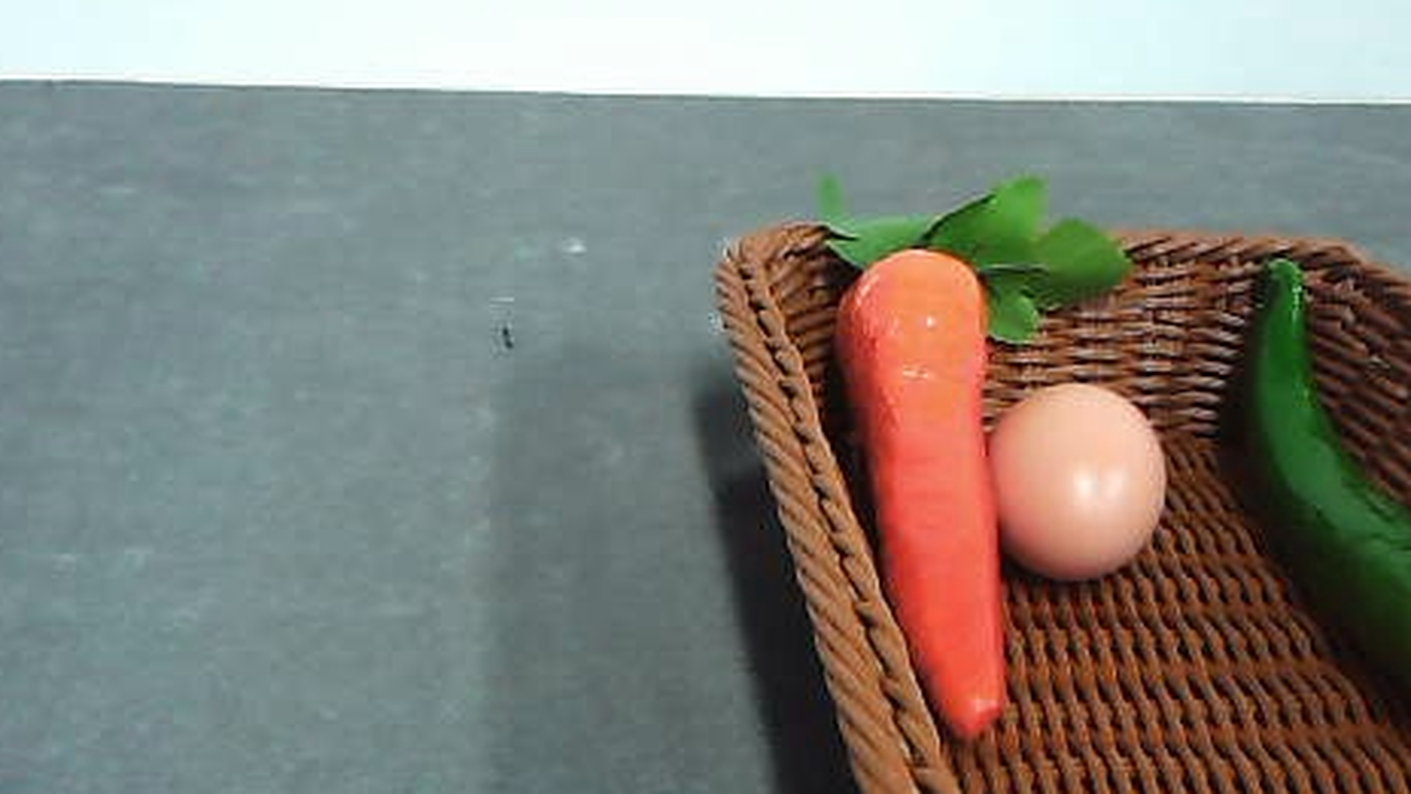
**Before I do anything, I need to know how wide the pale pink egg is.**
Roughly 41 mm

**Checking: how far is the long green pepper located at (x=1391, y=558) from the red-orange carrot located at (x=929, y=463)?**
Roughly 104 mm

